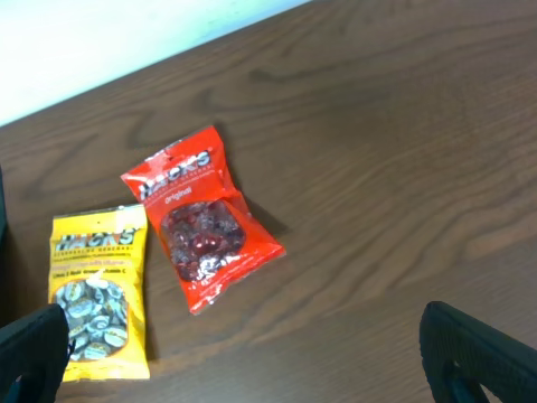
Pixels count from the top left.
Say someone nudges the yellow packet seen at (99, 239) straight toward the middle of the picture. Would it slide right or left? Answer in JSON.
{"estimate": "right"}
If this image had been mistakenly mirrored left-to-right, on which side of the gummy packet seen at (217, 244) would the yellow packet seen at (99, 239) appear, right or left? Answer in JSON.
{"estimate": "right"}
